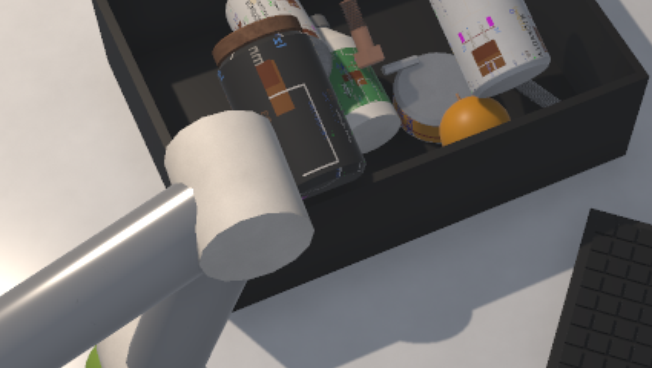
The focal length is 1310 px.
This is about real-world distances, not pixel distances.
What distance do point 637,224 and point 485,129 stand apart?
16.3cm

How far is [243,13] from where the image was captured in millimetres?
1177

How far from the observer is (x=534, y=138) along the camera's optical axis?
1.107 metres

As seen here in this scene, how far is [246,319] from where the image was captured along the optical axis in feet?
3.686

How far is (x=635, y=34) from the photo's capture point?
4.210 feet

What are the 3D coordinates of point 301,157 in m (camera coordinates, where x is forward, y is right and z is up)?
(1.027, -0.019, 0.021)

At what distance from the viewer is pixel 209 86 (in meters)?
1.255

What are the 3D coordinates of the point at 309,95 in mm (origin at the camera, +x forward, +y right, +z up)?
(1038, -13, 69)

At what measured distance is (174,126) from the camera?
4.038 ft

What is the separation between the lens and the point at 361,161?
1.048 meters

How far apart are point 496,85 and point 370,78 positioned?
5.08 inches

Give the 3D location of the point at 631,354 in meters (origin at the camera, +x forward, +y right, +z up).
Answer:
(1.080, 0.256, -0.143)

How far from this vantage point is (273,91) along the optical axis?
3.395 ft

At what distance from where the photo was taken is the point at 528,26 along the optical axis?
3.625 ft
